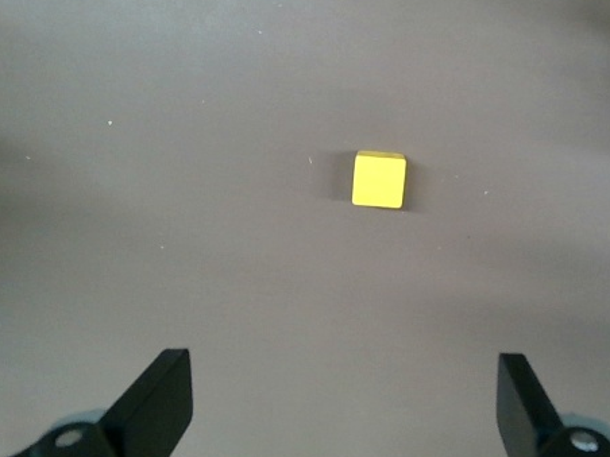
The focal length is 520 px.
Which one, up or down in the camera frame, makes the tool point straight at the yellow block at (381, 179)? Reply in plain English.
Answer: Move the hand up.
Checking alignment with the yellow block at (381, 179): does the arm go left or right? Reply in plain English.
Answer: Right, judging by the image.
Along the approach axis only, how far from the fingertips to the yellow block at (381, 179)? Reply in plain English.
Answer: The yellow block at (381, 179): 357 mm.
